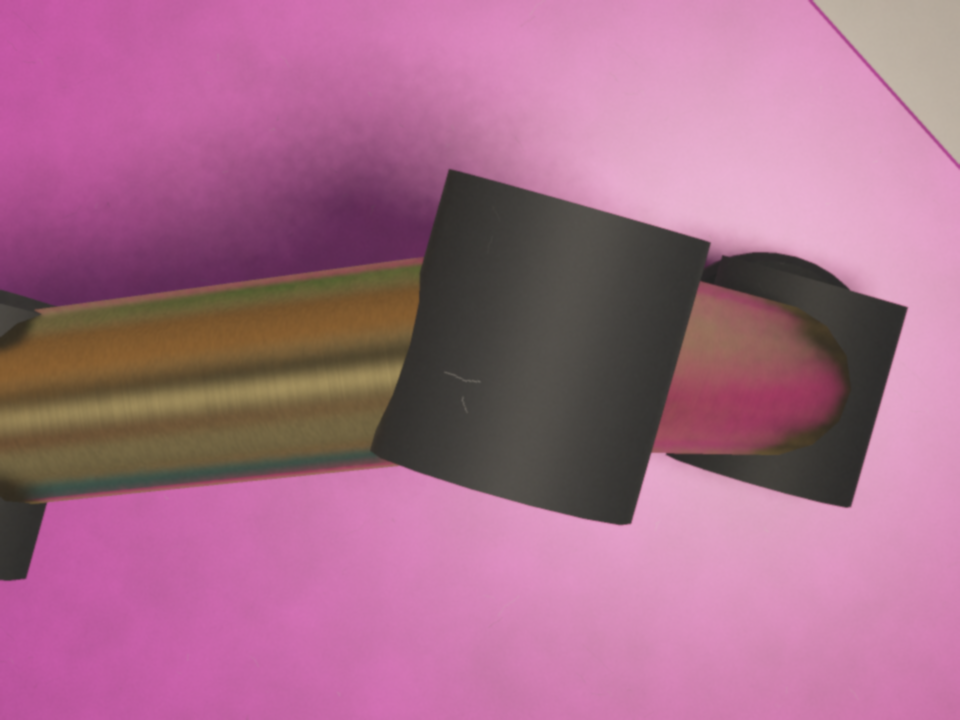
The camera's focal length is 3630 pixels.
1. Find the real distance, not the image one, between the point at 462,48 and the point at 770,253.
about 17.7 centimetres
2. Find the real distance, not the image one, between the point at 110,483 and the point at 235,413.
about 6.5 centimetres
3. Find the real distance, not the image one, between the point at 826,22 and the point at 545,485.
about 70.2 centimetres
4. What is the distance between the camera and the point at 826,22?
about 171.9 centimetres
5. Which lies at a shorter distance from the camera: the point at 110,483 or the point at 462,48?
the point at 110,483
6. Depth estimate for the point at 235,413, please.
about 111.8 centimetres
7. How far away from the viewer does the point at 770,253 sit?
about 169.2 centimetres
